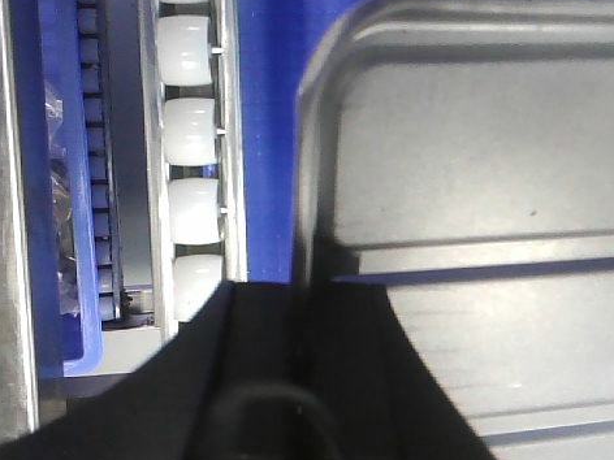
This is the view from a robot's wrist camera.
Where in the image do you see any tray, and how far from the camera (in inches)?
(x=537, y=165), 5.2 inches

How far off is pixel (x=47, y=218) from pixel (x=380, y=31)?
approx. 7.6 inches

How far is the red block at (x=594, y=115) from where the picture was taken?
not in the image

